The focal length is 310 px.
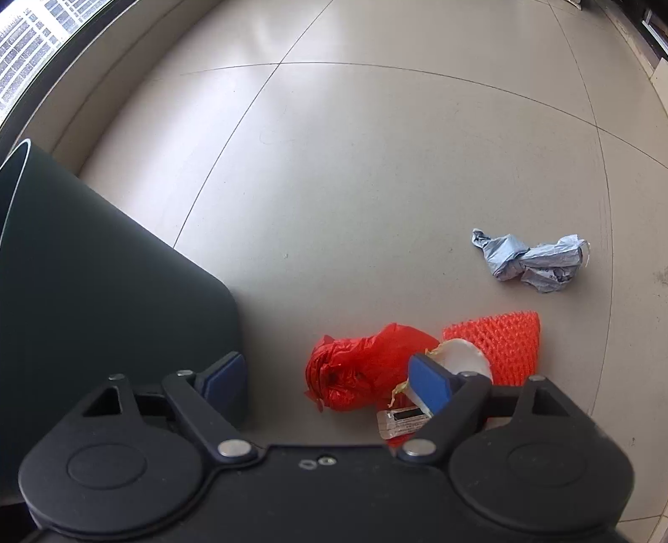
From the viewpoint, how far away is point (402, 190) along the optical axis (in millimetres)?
378

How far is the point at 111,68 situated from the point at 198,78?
0.32 metres

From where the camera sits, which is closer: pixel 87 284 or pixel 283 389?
pixel 87 284

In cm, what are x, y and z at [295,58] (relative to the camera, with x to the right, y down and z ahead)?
(-7.0, -40.7, 49.5)

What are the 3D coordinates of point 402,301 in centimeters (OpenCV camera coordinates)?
(7.7, 3.3, 34.5)

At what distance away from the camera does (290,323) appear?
0.37 metres

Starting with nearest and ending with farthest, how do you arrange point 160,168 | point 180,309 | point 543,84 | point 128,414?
point 128,414 → point 180,309 → point 543,84 → point 160,168

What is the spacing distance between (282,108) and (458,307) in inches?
15.76

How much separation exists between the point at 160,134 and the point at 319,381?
0.56m

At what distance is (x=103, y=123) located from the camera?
59.3cm

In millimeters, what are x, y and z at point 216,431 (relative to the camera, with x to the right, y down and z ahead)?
(-27, 36, 61)

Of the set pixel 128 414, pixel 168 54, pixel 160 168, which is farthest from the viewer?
pixel 168 54

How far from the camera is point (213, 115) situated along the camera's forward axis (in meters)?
0.50

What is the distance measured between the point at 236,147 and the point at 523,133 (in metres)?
0.44

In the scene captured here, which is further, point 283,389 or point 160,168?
point 160,168

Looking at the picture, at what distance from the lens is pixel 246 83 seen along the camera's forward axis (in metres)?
0.50

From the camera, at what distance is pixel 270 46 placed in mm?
526

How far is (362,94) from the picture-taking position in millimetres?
432

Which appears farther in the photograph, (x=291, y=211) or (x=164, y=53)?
(x=164, y=53)

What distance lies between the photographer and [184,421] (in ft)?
0.21

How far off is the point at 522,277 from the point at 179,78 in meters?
0.79

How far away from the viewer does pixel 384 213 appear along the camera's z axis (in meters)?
0.38

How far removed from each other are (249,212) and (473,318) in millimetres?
319
